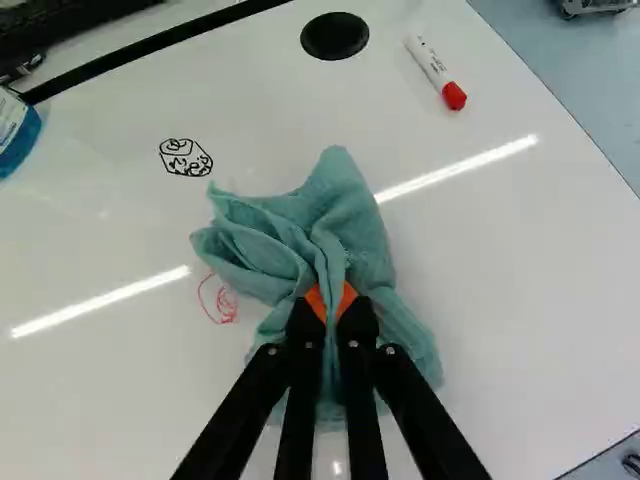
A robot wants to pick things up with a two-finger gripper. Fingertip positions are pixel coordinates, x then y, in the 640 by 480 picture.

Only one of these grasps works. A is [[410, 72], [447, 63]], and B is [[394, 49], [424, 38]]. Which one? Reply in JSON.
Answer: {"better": "A", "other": "off_balance"}

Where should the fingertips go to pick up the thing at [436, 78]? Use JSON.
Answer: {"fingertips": [[412, 76], [449, 66]]}

